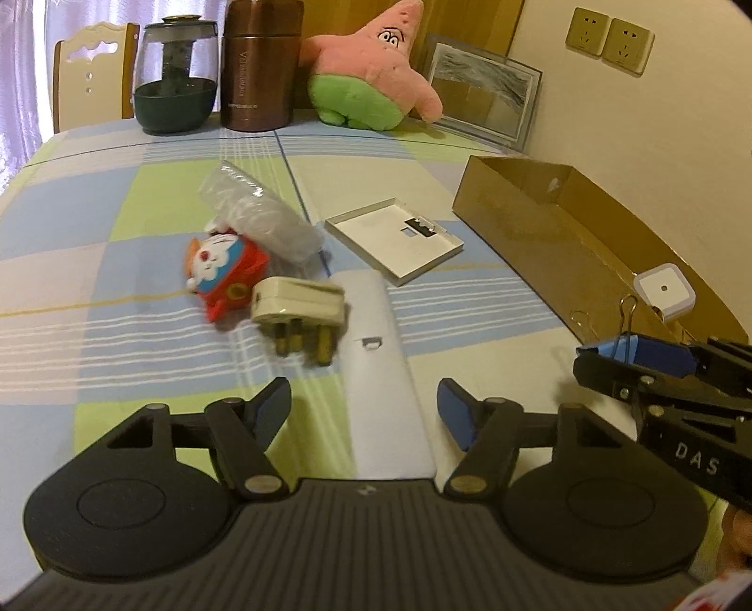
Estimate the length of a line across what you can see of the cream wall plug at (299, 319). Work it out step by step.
Real span ≈ 5.0 cm
Opposite edges: (251, 314), (341, 325)
Span in the image = √((341 − 251)² + (325 − 314)²) = 91 px
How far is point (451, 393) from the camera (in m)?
0.128
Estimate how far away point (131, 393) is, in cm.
15.0
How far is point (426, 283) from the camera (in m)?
0.258
